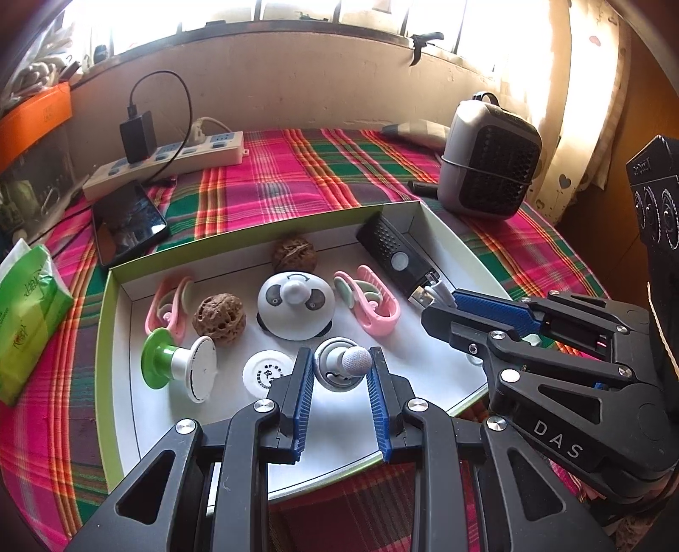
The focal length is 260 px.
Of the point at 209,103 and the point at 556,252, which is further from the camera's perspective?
the point at 209,103

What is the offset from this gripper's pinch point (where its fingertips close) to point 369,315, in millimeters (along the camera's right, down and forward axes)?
(17, -20, 16)

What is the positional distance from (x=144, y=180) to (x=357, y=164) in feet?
0.948

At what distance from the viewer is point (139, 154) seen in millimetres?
241

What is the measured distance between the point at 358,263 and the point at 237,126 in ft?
1.286

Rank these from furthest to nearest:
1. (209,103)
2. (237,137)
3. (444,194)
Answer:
(209,103) > (237,137) > (444,194)

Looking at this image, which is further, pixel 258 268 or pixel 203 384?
pixel 258 268

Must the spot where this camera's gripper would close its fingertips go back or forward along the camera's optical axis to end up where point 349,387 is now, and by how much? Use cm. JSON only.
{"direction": "back", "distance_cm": 1.8}

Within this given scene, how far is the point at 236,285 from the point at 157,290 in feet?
0.198

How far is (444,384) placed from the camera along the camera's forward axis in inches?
5.56

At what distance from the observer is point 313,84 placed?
369 mm

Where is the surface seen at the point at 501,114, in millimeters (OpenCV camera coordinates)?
(157, -168, 174)

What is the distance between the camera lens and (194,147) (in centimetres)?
27.1

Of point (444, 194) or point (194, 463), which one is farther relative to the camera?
point (444, 194)

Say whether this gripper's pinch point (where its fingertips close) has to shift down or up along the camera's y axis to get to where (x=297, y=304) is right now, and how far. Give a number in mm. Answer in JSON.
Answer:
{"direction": "up", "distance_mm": 26}

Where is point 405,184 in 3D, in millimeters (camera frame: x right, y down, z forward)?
(82, -129, 299)

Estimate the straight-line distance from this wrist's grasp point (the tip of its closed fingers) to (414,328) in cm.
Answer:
6.1

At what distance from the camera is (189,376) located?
97 millimetres

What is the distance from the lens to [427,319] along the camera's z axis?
133 millimetres

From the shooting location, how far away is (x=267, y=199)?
23.8cm

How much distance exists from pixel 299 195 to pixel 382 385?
0.686 feet

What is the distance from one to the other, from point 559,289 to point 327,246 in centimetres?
25.8

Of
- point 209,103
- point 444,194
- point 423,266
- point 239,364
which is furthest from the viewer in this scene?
point 209,103

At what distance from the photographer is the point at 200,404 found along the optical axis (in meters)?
0.116

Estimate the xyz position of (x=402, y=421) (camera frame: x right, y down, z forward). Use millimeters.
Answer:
(20, 42, 74)

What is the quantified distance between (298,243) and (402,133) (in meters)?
0.358

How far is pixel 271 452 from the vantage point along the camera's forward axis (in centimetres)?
6.5
